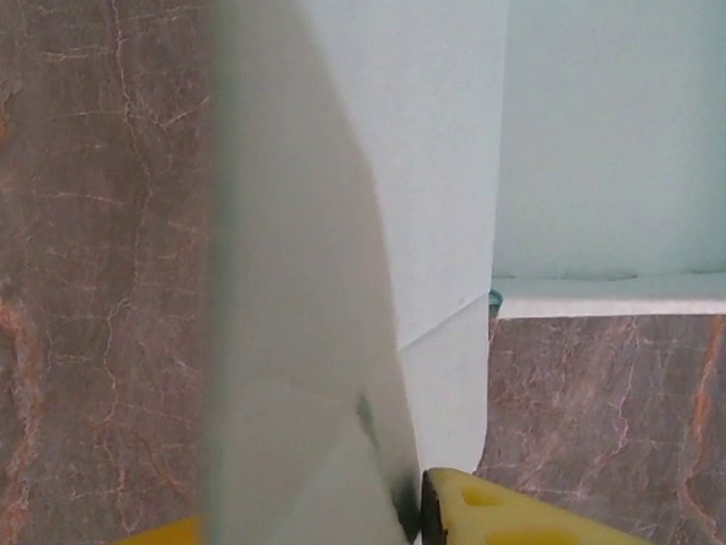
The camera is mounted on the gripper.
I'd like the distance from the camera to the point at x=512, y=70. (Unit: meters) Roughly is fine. The point at x=512, y=70 appears at a camera distance of 0.20 m.
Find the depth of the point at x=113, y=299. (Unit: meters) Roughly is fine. The camera is separated from the point at x=113, y=299 by 0.20 m.
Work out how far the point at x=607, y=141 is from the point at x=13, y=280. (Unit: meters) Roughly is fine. The direct distance between the point at x=607, y=141 and the point at x=13, y=280 works out to 0.21 m.
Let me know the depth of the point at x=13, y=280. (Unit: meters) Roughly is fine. From the lens, the point at x=13, y=280 is about 0.19 m away.
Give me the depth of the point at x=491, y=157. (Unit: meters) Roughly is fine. From the viewpoint of this photo, the point at x=491, y=157 is 0.20 m away.
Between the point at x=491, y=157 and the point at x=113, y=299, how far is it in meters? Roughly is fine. The segment joining the point at x=113, y=299 and the point at x=491, y=157 has a length of 0.14 m.
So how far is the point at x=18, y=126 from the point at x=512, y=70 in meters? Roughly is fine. The real-world distance between the point at x=18, y=126 and the point at x=512, y=70 is approximately 0.17 m.
